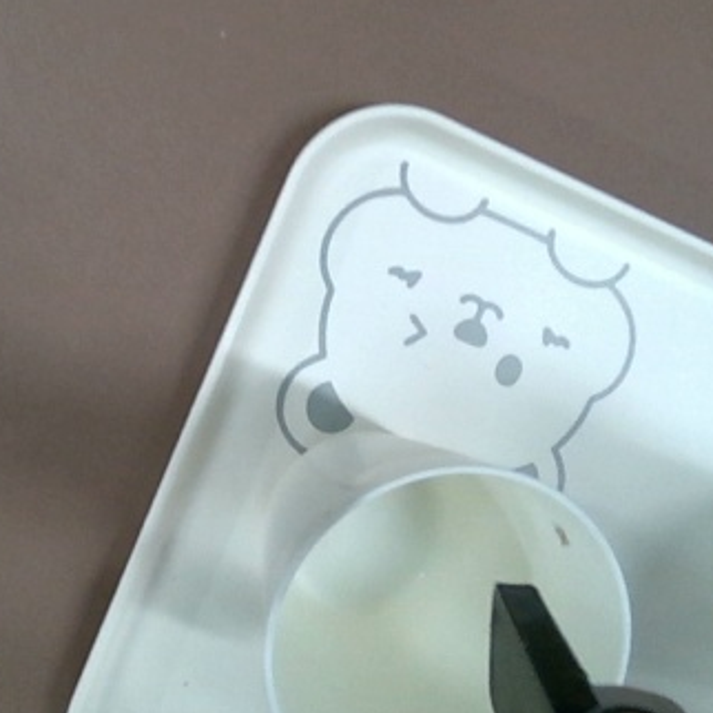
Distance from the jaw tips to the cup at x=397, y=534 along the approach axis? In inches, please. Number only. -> 3.3
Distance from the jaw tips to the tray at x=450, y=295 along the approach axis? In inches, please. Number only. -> 3.6
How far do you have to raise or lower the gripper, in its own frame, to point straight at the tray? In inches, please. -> up: 2.3
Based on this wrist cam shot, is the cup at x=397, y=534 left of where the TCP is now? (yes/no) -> no
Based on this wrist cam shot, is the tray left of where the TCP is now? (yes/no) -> no
